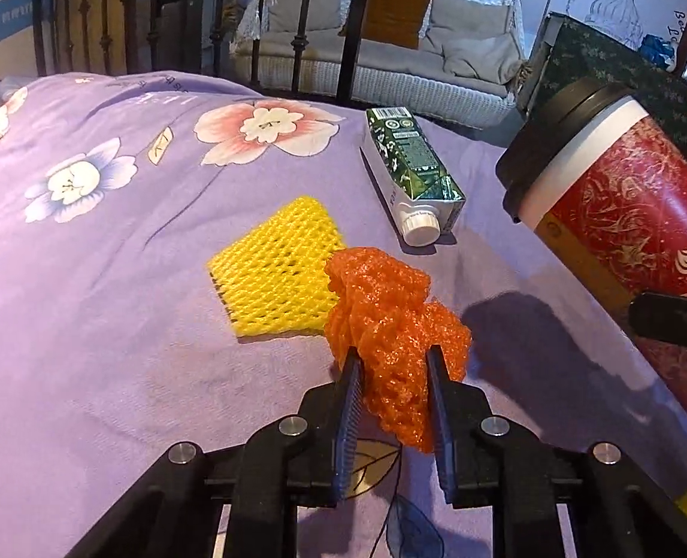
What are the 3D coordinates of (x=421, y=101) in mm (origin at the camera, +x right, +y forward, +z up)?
(255, 1137, 609)

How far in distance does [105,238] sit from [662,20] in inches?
115.88

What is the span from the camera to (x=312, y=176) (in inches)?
12.03

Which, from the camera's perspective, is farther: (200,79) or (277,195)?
(200,79)

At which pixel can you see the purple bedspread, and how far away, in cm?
[97,283], 21.9 cm

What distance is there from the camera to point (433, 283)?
0.818 ft

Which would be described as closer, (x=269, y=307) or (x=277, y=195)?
(x=269, y=307)

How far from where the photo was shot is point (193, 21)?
45.86 inches

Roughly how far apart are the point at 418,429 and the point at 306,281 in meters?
0.130

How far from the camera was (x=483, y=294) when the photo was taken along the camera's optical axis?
0.247 m

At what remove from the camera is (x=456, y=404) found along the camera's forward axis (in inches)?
3.36

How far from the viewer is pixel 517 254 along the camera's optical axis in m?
0.275

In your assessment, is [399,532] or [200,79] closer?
[399,532]

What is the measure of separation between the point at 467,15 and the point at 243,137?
1.481 metres

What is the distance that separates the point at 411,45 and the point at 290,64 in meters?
0.590

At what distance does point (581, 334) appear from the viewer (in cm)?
23.0

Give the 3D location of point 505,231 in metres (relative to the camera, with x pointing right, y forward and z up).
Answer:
(0.137, 0.289, 0.040)

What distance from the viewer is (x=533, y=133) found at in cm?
12.8
